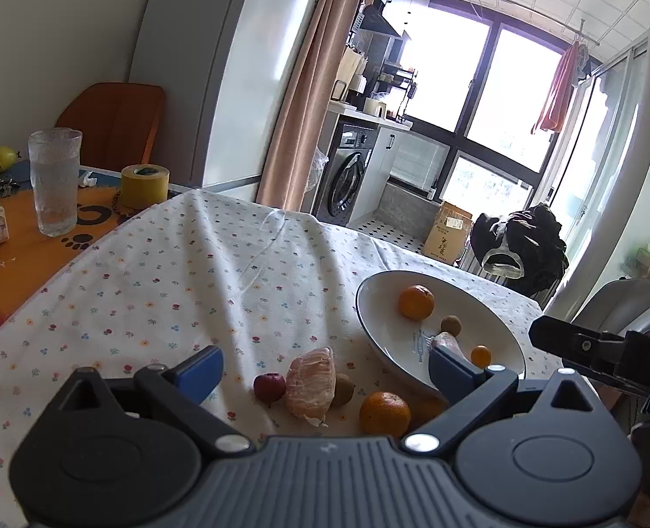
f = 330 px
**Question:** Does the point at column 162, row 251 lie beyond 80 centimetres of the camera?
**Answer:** No

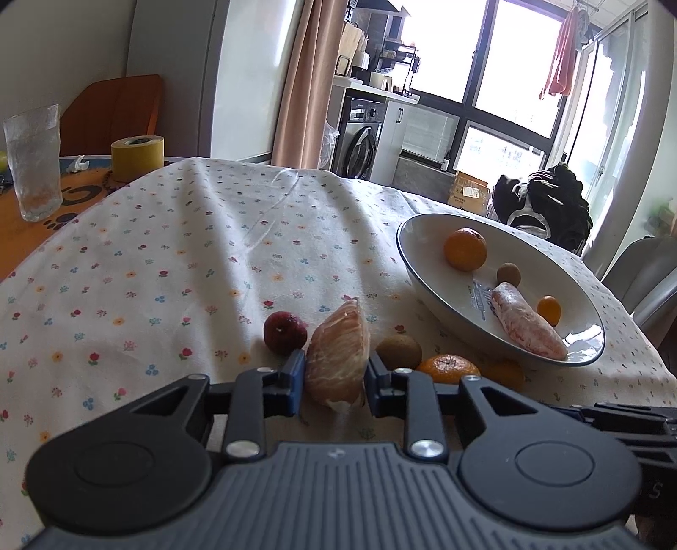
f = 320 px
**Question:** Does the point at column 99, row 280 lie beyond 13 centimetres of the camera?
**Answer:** Yes

